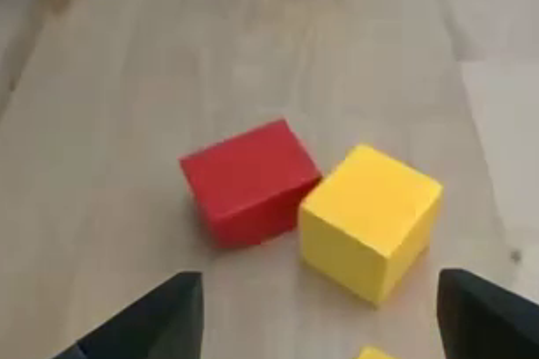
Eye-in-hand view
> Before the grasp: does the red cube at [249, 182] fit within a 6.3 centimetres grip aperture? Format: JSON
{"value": true}
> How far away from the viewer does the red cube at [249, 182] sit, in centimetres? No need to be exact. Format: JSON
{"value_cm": 18}
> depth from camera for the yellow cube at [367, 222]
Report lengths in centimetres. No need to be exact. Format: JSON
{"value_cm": 15}
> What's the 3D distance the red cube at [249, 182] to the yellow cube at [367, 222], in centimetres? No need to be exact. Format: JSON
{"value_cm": 4}
